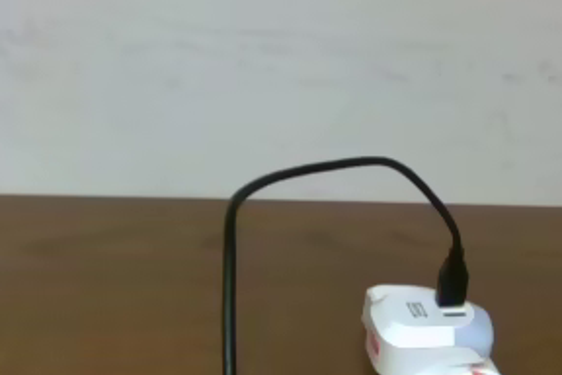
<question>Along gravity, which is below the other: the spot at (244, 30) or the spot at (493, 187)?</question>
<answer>The spot at (493, 187)</answer>
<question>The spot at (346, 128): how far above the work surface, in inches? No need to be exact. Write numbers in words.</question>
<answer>Three inches</answer>
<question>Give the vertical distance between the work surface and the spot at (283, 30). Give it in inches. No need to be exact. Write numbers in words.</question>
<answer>Six inches</answer>
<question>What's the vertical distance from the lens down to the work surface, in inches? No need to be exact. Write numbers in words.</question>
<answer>Ten inches</answer>
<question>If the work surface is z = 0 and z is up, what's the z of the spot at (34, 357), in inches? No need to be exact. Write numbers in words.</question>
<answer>Zero inches</answer>
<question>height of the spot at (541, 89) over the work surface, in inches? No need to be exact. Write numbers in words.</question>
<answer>Five inches</answer>
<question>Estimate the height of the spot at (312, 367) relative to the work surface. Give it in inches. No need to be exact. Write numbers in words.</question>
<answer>Zero inches</answer>
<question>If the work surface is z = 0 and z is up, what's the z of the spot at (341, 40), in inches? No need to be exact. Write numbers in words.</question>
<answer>Six inches</answer>
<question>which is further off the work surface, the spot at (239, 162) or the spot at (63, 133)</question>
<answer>The spot at (63, 133)</answer>
